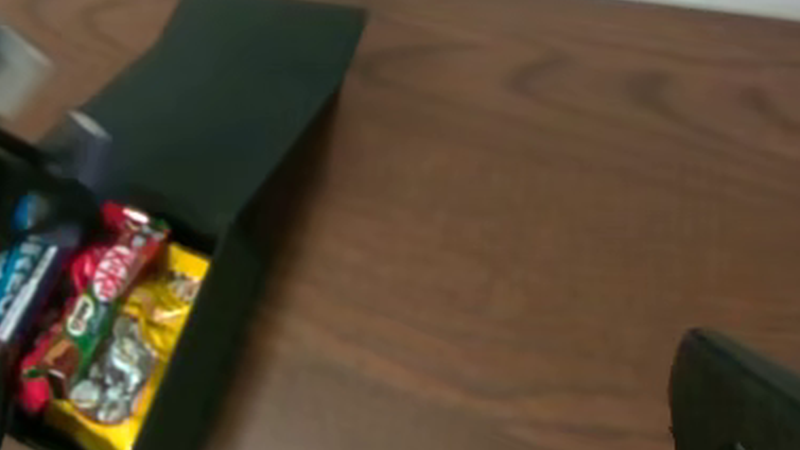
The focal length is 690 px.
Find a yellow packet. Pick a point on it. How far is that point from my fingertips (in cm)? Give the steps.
Where the fingertips would meet: pixel (325, 385), depth ≈ 9.5 cm
Yellow packet: pixel (100, 414), depth ≈ 46.6 cm
Ahead = object depth - fingertip depth = 46.6 - 9.5 = 37.1 cm
Right of the fingertips ≈ -15.3 cm
Down from the fingertips ≈ 15.7 cm
Distance = √(ahead² + right² + down²) = √(37.1² + (-15.3)² + 15.7²) = 43.1 cm
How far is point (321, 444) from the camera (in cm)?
46.8
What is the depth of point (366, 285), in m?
0.51
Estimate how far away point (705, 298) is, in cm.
44.9
